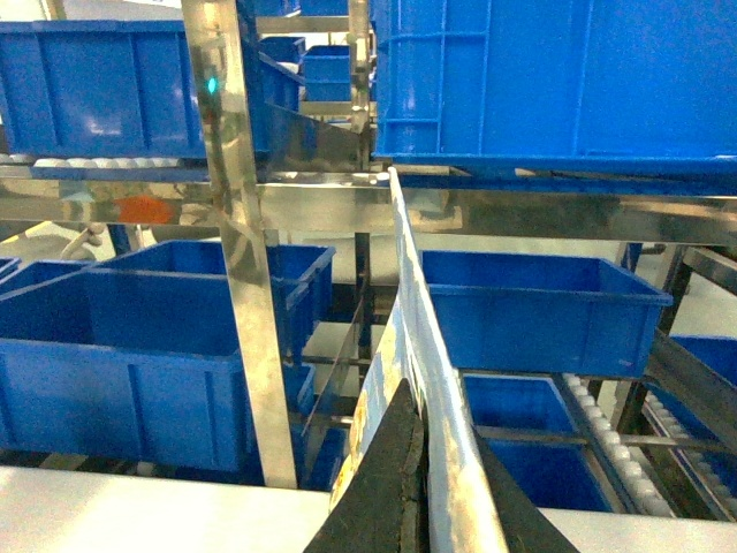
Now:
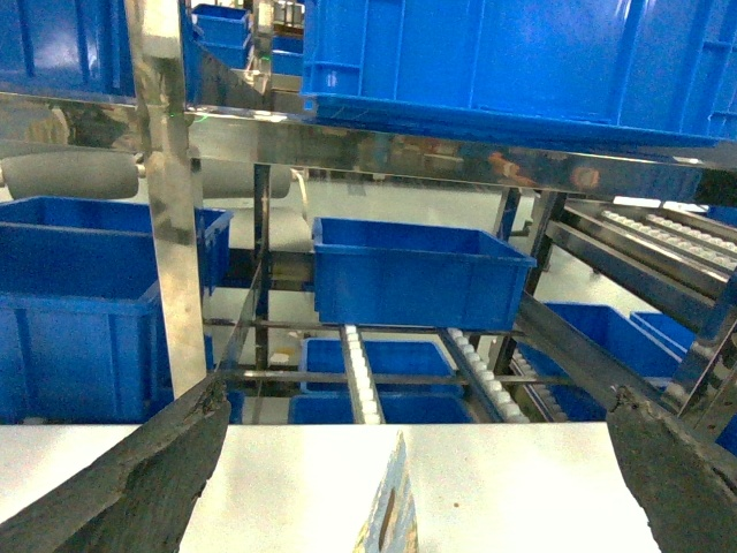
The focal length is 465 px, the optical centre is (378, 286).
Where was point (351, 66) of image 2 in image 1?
[428, 120]
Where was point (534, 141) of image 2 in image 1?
[663, 183]
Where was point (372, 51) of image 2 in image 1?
[451, 101]
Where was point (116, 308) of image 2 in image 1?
[211, 365]
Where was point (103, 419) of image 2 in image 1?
[202, 470]
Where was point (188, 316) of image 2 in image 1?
[269, 384]
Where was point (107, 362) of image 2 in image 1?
[205, 416]
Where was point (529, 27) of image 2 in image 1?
[651, 48]
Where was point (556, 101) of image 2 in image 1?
[693, 136]
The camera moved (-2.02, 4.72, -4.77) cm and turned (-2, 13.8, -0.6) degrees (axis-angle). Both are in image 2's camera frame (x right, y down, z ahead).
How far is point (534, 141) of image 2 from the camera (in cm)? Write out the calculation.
Match in image 1: (663, 183)
Lens distortion: small
Corrected for the turn = (663, 183) rotated by (2, -13.8, 0.6) degrees = (529, 180)
Shift in y = 180 - 141 = 39 px
Pixels from centre = 180 - 286 = -106 px
Depth = (focal length * move down - pixels from centre * move ahead) / shift = (465 * 4.72 - (-106) * (-4.77)) / 39 = (2194.8 - 505.62) / 39 = 1689.18 / 39 = 43.3 cm
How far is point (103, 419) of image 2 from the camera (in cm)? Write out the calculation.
Match in image 1: (202, 470)
Lens distortion: small
Corrected for the turn = (202, 470) rotated by (2, -13.8, 0.6) degrees = (60, 472)
Shift in y = 472 - 419 = 53 px
Pixels from centre = 472 - 286 = 186 px
Depth = (focal length * move down - pixels from centre * move ahead) / shift = (465 * 4.72 - 186 * (-4.77)) / 53 = (2194.8 - (-887.22)) / 53 = 3082.02 / 53 = 58.2 cm
